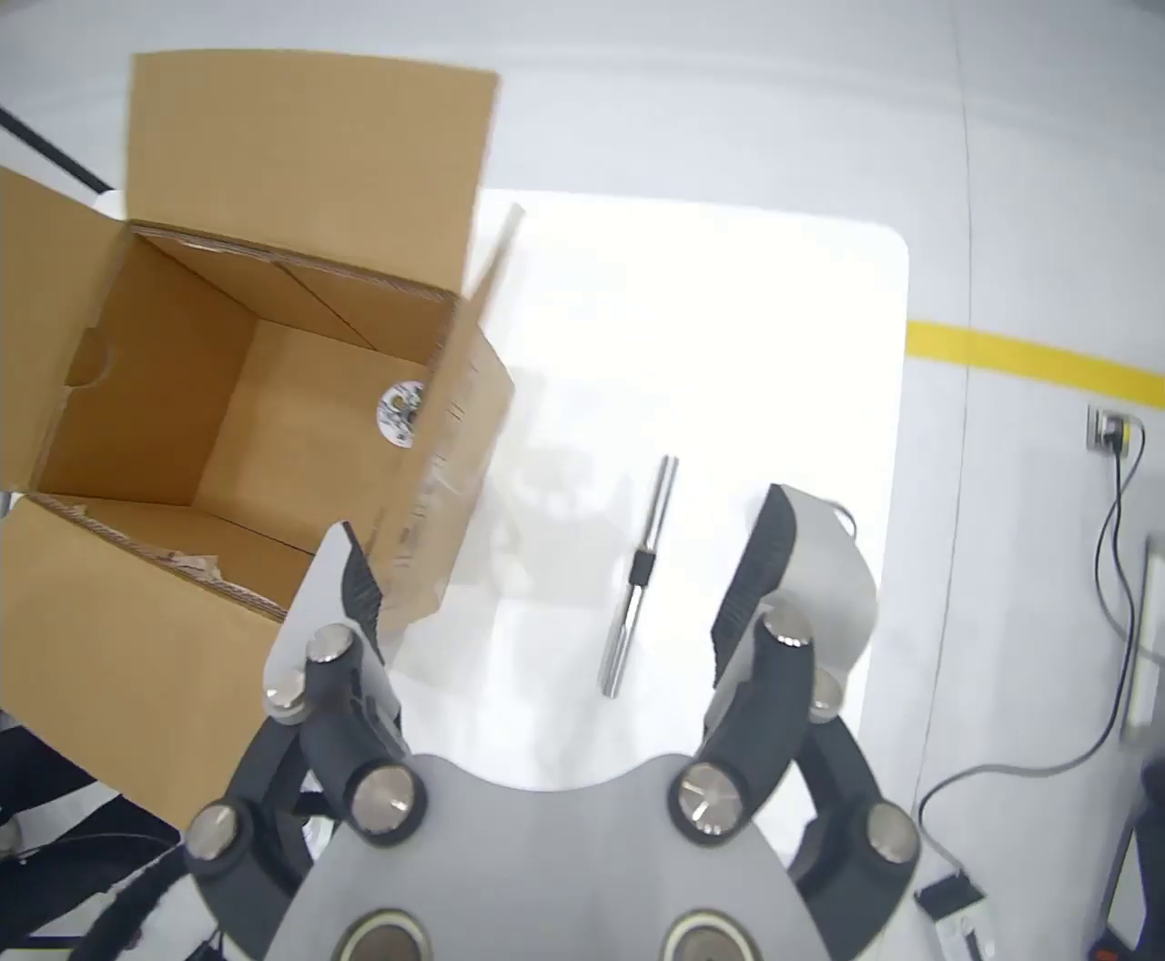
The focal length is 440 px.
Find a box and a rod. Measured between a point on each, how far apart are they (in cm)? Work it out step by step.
Box: at (301, 156), depth ≈ 26.8 cm
Rod: at (638, 591), depth ≈ 40.0 cm
Gap across the image ≈ 39.4 cm
Depth gap = 40.0 - 26.8 = 13.2 cm
Distance = √(gap across the image² + depth gap²) = √(39.4² + 13.2²) = 41.6 cm
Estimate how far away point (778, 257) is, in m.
0.428
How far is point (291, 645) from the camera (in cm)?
8.5
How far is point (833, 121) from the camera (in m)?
1.132
